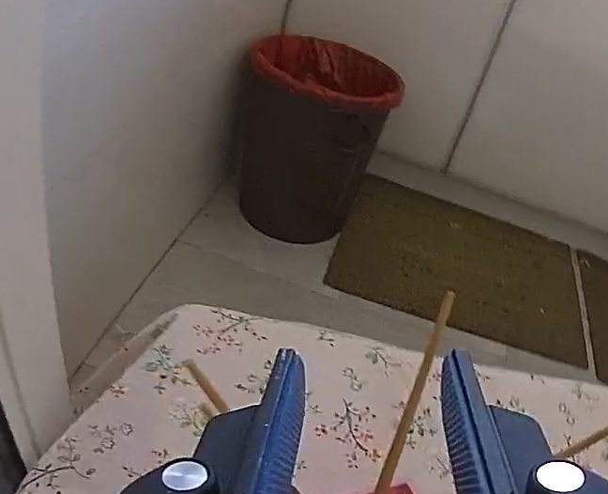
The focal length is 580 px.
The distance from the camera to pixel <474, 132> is 110 cm.
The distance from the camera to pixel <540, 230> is 119 cm.
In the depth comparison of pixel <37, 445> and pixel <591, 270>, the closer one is pixel <37, 445>.
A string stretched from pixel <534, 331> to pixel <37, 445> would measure 86 cm.
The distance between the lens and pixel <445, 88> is 106 cm.
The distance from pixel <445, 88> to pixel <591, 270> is 52 cm.
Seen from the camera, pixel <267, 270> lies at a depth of 97 cm.
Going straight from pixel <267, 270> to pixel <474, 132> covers 49 cm.
